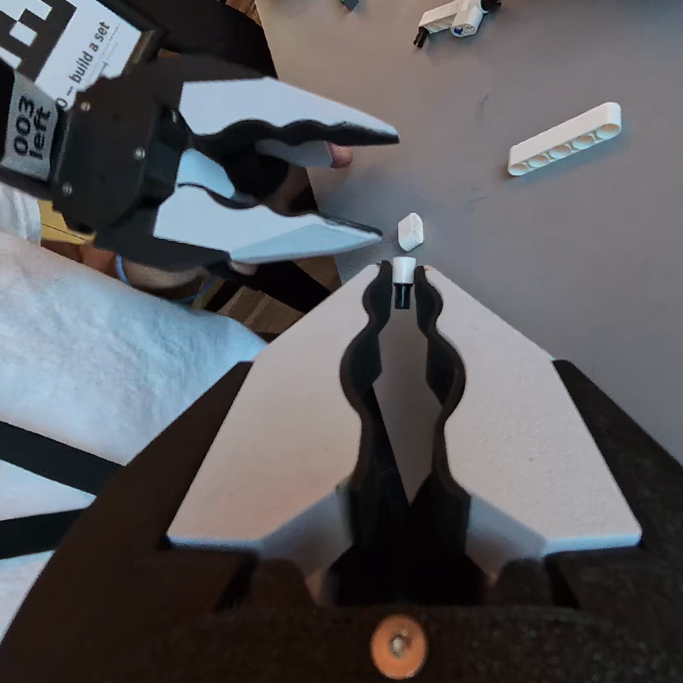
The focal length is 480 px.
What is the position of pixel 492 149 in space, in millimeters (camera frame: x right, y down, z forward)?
(61, -77, 178)

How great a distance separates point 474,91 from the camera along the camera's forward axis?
198mm

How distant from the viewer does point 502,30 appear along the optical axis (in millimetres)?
194

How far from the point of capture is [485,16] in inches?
8.14

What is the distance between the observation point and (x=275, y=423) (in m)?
0.09

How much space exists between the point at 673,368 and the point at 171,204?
205 millimetres

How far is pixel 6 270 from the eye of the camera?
0.28 metres

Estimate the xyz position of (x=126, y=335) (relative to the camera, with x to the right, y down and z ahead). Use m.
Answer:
(-0.118, -0.005, 0.290)

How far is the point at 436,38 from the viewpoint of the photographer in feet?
0.78

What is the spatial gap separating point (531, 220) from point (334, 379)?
103mm

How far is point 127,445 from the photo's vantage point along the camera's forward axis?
0.26 metres

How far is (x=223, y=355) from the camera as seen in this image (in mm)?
314

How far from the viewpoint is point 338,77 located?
0.32 meters

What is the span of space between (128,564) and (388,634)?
0.115ft

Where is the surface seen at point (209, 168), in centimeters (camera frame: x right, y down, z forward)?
(-6.3, -8.8, 24.5)
